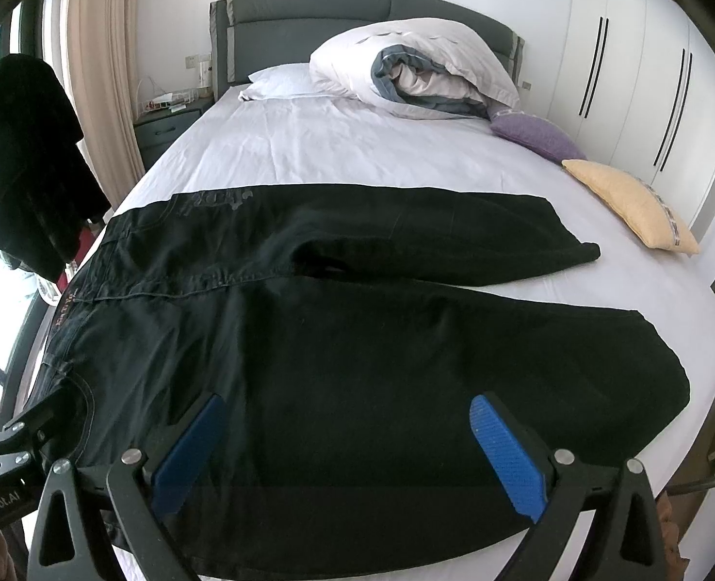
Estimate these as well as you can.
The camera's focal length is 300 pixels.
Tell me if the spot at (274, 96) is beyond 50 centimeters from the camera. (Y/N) Y
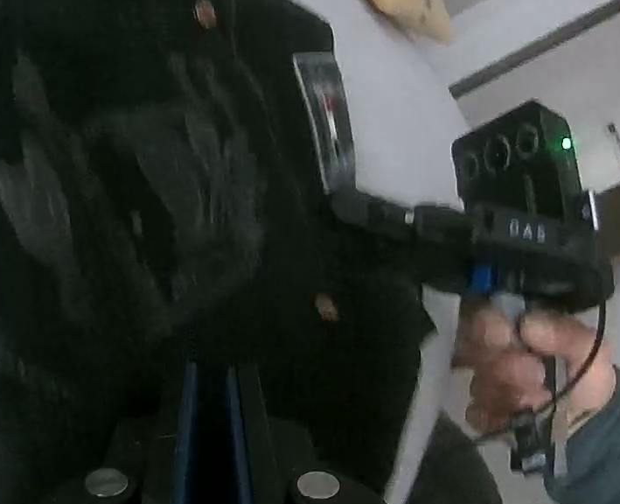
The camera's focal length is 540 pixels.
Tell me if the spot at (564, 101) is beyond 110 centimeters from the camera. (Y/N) Y
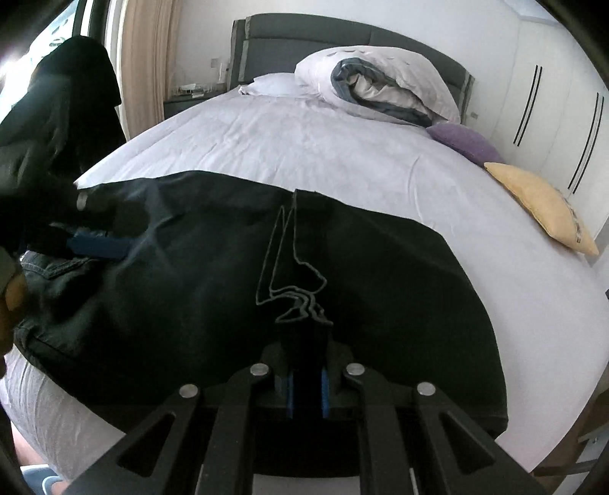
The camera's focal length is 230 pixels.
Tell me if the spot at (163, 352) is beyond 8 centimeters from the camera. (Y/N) Y
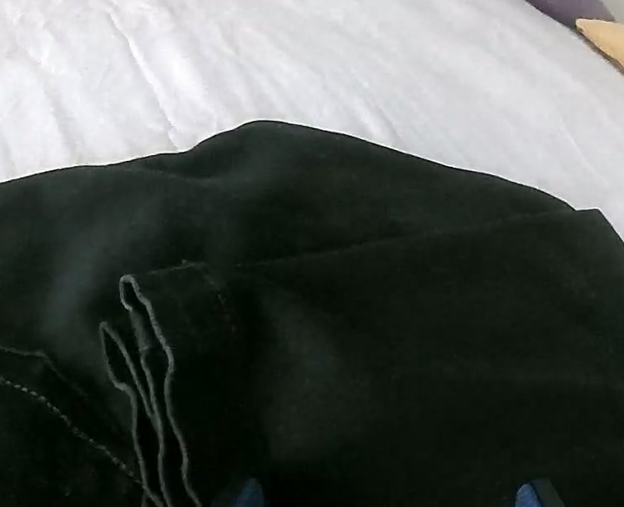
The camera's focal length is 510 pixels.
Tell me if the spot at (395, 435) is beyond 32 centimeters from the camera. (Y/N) N
